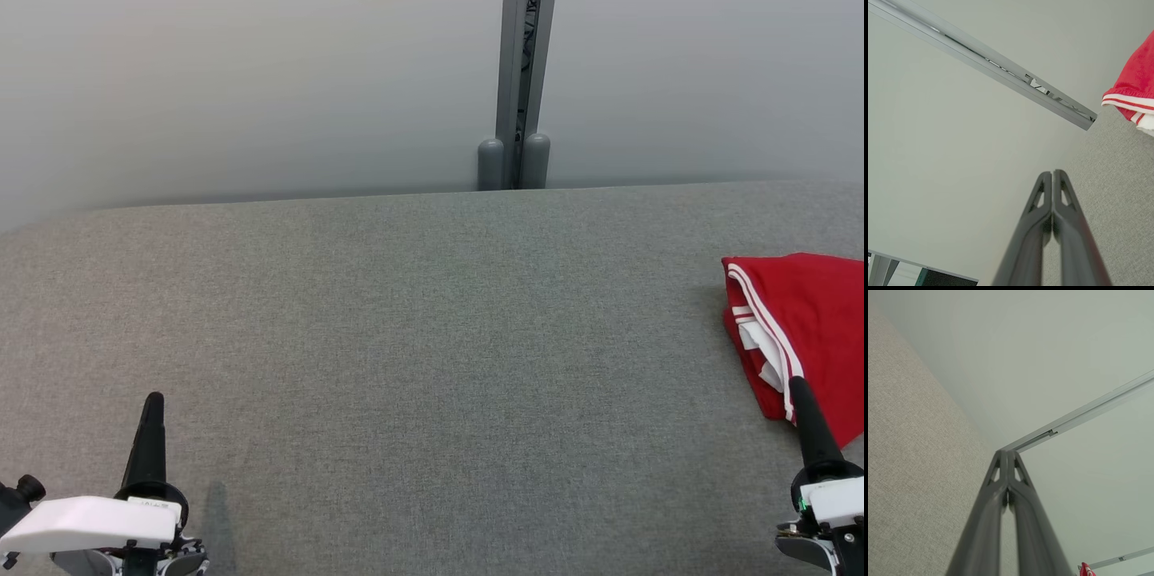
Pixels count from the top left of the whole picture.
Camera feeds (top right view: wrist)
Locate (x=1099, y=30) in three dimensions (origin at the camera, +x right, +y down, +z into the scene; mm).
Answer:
(236, -304, 564)

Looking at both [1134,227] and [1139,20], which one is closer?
[1134,227]

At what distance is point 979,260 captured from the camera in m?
1.04

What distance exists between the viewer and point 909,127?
0.75 metres

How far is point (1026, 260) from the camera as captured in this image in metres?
0.06

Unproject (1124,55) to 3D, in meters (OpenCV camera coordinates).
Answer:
(0.320, -0.248, 0.583)

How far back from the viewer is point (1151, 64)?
0.18 metres

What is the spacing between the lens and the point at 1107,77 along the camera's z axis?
62.5 cm

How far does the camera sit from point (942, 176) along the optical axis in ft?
2.75

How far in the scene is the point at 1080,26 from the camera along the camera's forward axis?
0.57 m

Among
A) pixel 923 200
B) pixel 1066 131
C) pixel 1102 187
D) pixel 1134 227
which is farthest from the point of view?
pixel 923 200

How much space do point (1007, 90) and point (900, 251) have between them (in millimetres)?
843

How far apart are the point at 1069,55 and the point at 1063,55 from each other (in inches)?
0.56

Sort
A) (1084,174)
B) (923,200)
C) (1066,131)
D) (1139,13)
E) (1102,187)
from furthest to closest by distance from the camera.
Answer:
(923,200), (1066,131), (1139,13), (1084,174), (1102,187)

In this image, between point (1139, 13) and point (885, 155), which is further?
point (885, 155)

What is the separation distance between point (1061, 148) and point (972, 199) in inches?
15.35

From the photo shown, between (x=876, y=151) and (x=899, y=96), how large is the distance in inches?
8.88

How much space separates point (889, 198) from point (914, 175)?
0.15m

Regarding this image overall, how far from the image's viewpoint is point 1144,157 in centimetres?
22.3

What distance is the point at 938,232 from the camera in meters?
0.98

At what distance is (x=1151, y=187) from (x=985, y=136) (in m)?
0.60

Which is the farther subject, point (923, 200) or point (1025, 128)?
point (923, 200)

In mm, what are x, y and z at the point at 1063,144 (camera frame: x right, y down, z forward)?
(178, 3, 738)
